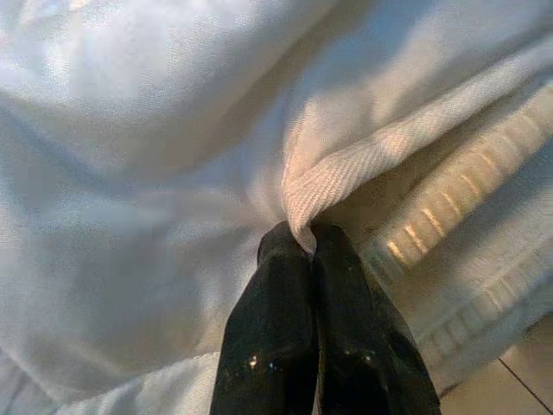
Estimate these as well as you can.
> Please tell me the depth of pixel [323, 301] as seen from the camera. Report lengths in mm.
About 67 millimetres
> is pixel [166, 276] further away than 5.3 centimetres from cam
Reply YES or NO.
YES
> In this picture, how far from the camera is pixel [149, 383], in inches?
About 3.8 inches
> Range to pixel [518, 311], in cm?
About 9.9 centimetres
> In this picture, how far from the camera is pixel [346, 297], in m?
About 0.065 metres
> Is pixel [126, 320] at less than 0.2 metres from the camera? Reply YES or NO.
YES
